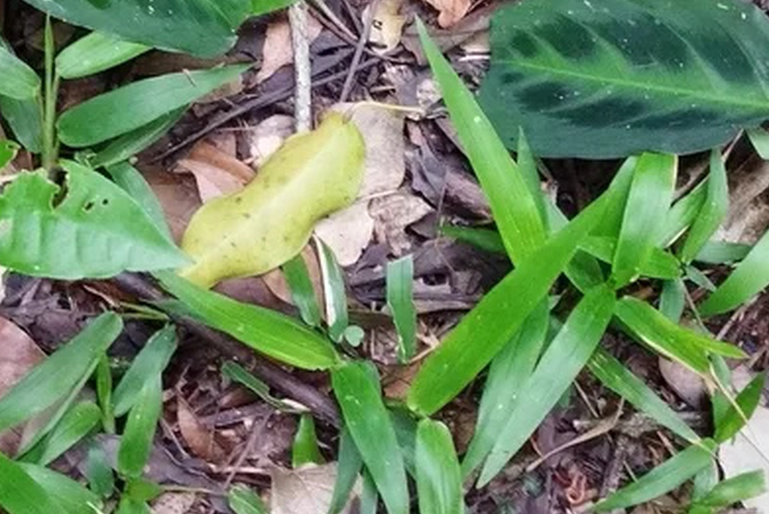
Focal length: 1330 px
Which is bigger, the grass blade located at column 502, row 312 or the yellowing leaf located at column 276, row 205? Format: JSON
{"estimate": "grass blade"}

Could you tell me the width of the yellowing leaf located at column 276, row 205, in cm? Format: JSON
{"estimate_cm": 3.2}

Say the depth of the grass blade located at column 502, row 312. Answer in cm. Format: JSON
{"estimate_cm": 51.3}

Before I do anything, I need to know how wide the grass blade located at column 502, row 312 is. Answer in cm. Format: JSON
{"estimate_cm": 1.7}

